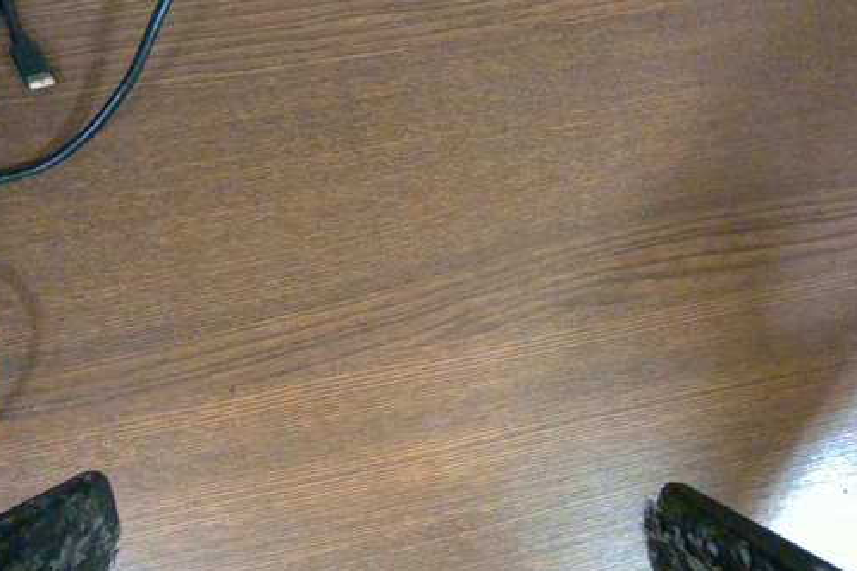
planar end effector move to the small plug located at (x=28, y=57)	left 20.0 cm; up 6.3 cm
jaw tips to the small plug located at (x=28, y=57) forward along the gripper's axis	26.1 cm
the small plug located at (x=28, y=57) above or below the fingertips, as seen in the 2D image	above
